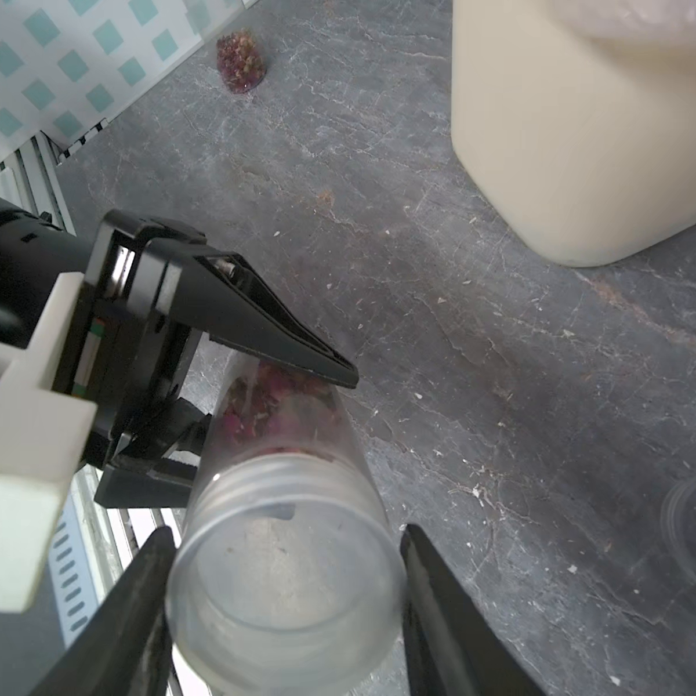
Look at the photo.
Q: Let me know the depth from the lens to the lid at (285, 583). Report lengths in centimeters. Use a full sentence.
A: The camera is separated from the lid at (285, 583) by 8.5 centimeters.
